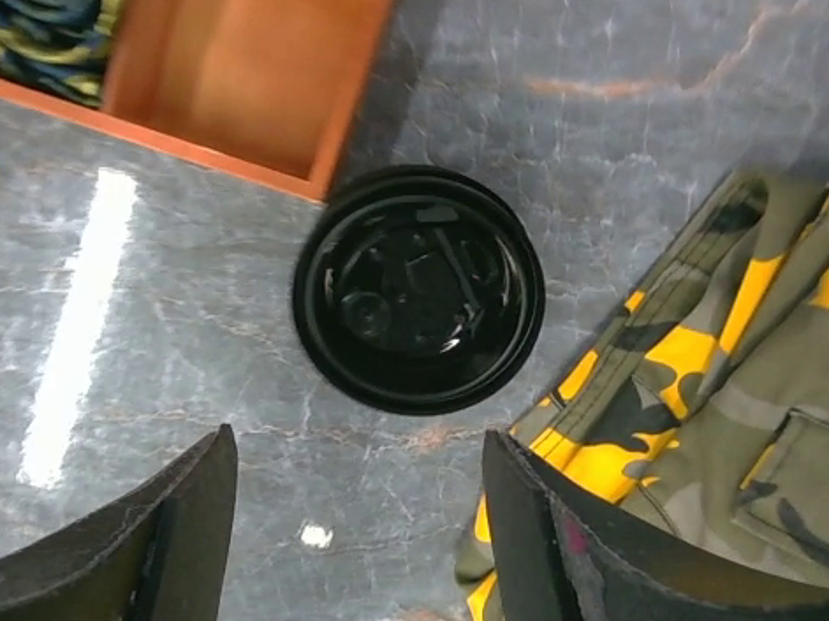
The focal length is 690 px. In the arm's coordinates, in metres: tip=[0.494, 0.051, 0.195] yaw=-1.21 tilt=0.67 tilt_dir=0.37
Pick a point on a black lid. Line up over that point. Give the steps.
Black lid: pixel (419, 278)
Spot straight below the gripper: (364, 350)
Offset right in the image ≈ 0.021 m
Offset up in the image ≈ 0.026 m
Image right, in the arm's axes = (cos(yaw), sin(yaw)) = (cos(-1.21), sin(-1.21)) = (0.353, -0.936)
Image up, in the arm's axes = (-sin(yaw), cos(yaw)) = (0.936, 0.353)
Move = offset right × image right + offset up × image up = 0.021 × (0.353, -0.936) + 0.026 × (0.936, 0.353) = (0.032, -0.010) m
New position = tip + move = (0.494, 0.051) + (0.032, -0.010) = (0.526, 0.041) m
Distance to move = √(0.032² + (-0.010)²) = 0.034 m
Lined up before the move (within 0.02 m)? 0.034 ≥ 0.02, so no
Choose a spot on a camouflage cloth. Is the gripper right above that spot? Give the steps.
Camouflage cloth: pixel (748, 403)
Spot straight below the gripper: (364, 350)
Offset right in the image ≈ 0.165 m
Offset up in the image ≈ -0.030 m
Image right, in the arm's axes = (cos(yaw), sin(yaw)) = (cos(-1.21), sin(-1.21)) = (0.353, -0.936)
Image up, in the arm's axes = (-sin(yaw), cos(yaw)) = (0.936, 0.353)
Move = offset right × image right + offset up × image up = 0.165 × (0.353, -0.936) + (-0.030) × (0.936, 0.353) = (0.030, -0.165) m
New position = tip + move = (0.494, 0.051) + (0.030, -0.165) = (0.524, -0.114) m
Distance to move = √(0.030² + (-0.165)²) = 0.168 m
Lined up (within 0.02 m)? 0.168 ≥ 0.02, so no
